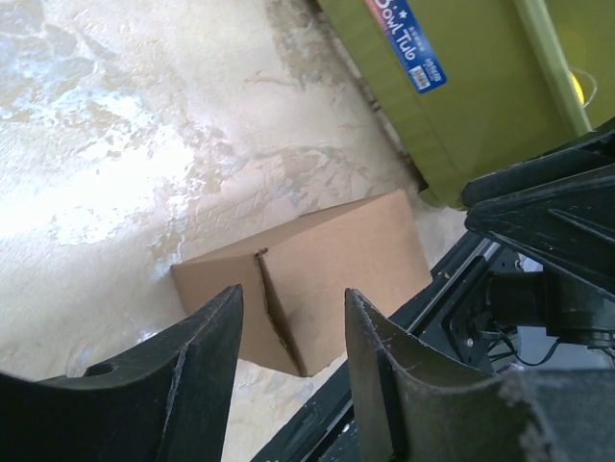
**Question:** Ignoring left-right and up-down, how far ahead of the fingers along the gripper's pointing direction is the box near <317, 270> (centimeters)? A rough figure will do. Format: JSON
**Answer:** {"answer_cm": 2}

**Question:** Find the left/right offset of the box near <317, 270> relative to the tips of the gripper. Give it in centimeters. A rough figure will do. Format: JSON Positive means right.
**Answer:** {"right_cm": 1}

